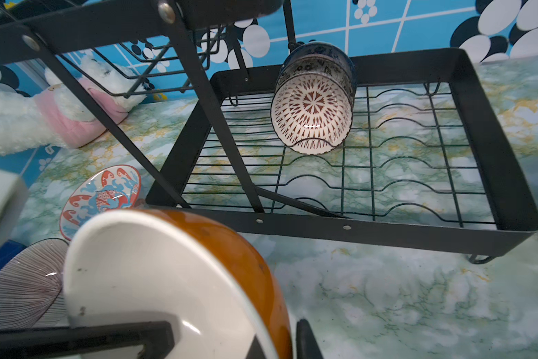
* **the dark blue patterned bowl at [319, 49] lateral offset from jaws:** 5 centimetres to the right
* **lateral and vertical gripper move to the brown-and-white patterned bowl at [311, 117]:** 5 centimetres to the right; 4 centimetres up
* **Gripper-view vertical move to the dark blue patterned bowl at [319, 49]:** up
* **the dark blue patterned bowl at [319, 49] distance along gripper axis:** 31 centimetres
